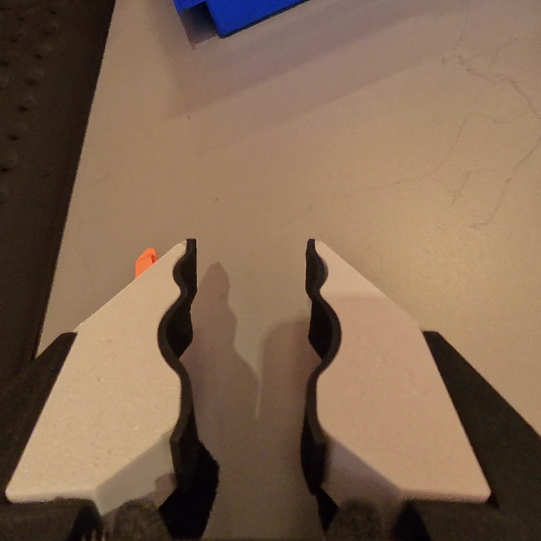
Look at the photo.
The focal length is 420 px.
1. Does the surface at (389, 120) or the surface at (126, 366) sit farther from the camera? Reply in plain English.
Of the surface at (389, 120) and the surface at (126, 366), the one sitting further away is the surface at (389, 120).
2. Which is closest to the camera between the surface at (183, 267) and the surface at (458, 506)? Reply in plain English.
In the depth comparison of the surface at (183, 267) and the surface at (458, 506), the closer one is the surface at (458, 506).
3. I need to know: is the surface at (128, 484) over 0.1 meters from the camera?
no
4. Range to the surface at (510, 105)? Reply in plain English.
The surface at (510, 105) is at a depth of 0.198 meters.
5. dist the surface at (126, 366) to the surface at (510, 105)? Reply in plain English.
The surface at (510, 105) lies at a distance from the surface at (126, 366) of about 0.201 meters.
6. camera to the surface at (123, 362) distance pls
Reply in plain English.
The surface at (123, 362) appears at a camera distance of 0.082 meters.
